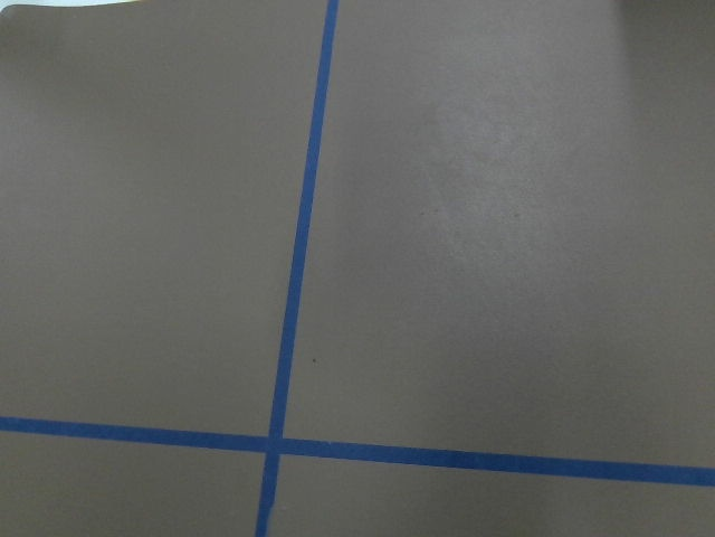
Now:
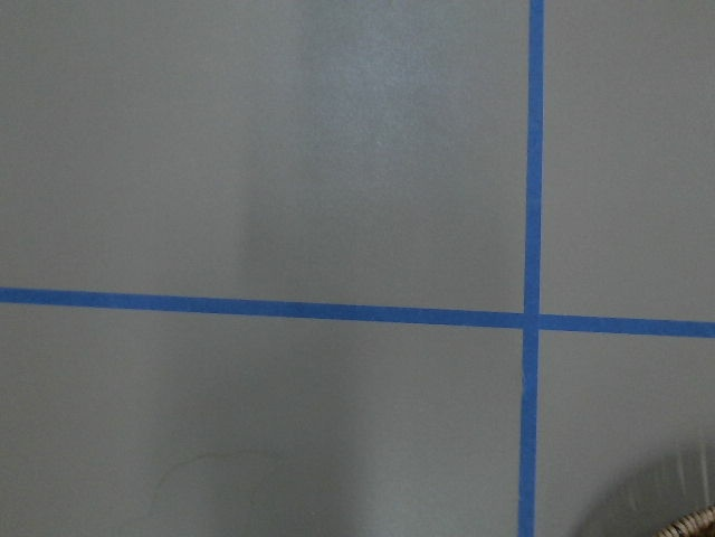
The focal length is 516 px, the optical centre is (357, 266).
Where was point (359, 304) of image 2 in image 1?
out of view
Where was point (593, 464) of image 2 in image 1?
out of view
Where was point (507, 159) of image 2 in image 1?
out of view
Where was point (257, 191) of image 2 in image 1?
[616, 341]
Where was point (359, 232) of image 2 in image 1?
out of view
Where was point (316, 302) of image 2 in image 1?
[706, 467]
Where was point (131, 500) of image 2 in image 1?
out of view
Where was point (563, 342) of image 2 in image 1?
out of view
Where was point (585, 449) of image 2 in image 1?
out of view
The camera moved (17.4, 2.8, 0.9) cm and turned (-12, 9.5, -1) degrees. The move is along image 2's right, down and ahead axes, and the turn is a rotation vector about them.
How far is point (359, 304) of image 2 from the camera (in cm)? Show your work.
In image 1: out of view, so can't triangulate
Estimated depth ≈ 33.3 cm
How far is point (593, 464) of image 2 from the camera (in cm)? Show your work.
In image 1: out of view, so can't triangulate
Estimated depth ≈ 32.0 cm
